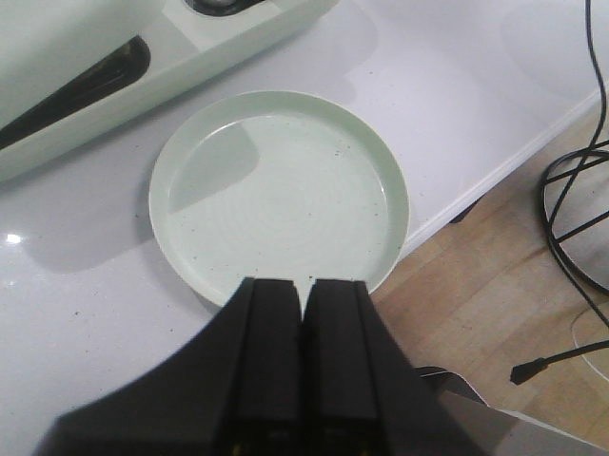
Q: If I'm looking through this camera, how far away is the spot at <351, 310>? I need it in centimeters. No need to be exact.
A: 10 cm.
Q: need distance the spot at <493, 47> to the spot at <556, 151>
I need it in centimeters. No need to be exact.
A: 114 cm.
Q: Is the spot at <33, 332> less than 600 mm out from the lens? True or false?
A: True.
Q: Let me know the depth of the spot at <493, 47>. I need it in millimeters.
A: 461 mm.
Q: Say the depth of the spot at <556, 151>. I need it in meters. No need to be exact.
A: 1.44 m.
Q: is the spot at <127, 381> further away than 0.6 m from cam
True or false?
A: False.
